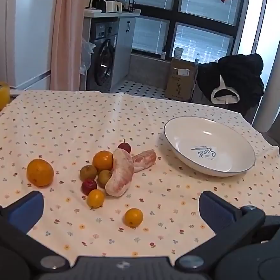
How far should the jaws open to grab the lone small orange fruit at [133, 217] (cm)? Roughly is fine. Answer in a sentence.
The breadth of the lone small orange fruit at [133, 217] is about 3 cm.

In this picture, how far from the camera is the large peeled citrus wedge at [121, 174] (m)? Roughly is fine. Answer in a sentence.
The range from the camera to the large peeled citrus wedge at [121, 174] is 0.36 m.

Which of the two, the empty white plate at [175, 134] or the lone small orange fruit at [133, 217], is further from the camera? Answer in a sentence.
Of the empty white plate at [175, 134] and the lone small orange fruit at [133, 217], the one with the larger depth is the empty white plate.

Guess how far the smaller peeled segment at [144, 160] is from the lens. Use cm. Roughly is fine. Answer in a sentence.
The camera is separated from the smaller peeled segment at [144, 160] by 41 cm.

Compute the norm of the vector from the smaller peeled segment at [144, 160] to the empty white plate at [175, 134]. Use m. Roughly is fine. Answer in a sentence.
A straight line from the smaller peeled segment at [144, 160] to the empty white plate at [175, 134] would be 0.13 m long.

